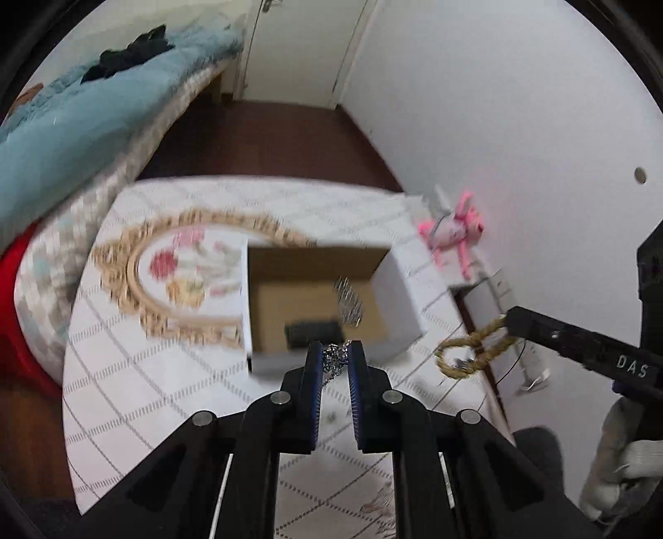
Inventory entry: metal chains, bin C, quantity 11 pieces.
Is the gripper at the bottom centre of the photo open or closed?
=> It is partly open, with a narrow gap between its jaws.
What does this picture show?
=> A wrist-camera view of a room where black gripper jaws reach over a table with a patterned white cover and an open box, with a bed to the left and a second gripper arm to the right.
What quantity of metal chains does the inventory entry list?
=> 11 pieces
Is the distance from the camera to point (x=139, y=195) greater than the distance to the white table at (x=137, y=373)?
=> Yep.
